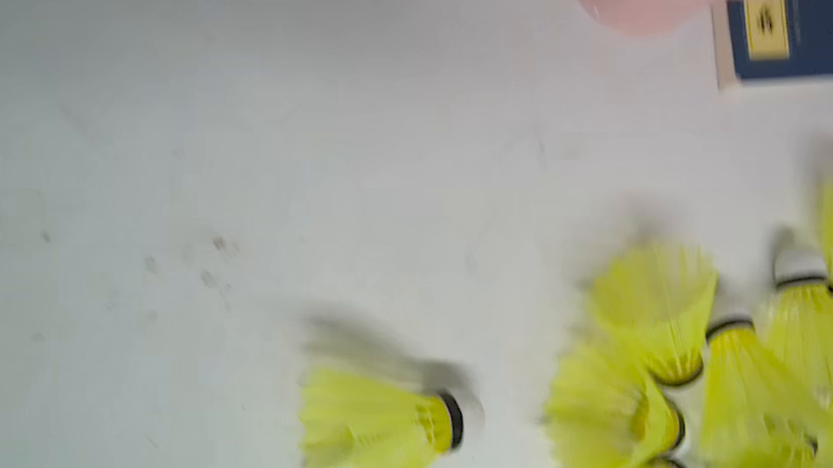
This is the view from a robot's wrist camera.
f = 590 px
Measured across, the yellow shuttlecock at x=654, y=290 comes to 2.3 inches.
The yellow shuttlecock at x=654, y=290 is at a depth of 11.6 inches.
